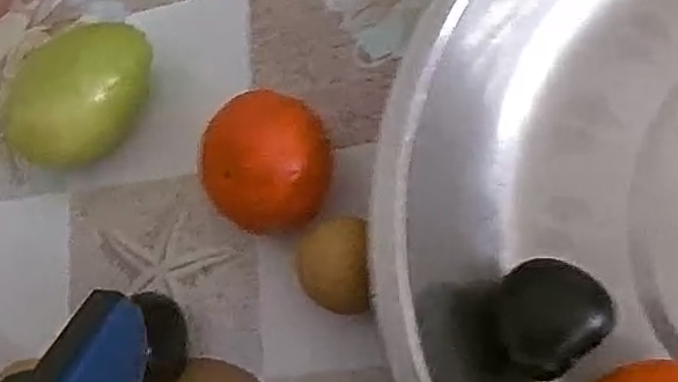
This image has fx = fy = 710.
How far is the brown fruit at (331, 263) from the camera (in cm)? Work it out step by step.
Physical span ≈ 2.4 cm
Edge pixels: (330, 216), (334, 313)
Apparent span = √((334 − 330)² + (313 − 216)²) = 97 px
Distance = focal length × physical span ÷ apparent span = 710 × 2.4 ÷ 97 = 17.6 cm
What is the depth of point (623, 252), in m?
0.175
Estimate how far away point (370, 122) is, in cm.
20.3
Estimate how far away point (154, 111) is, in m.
0.218
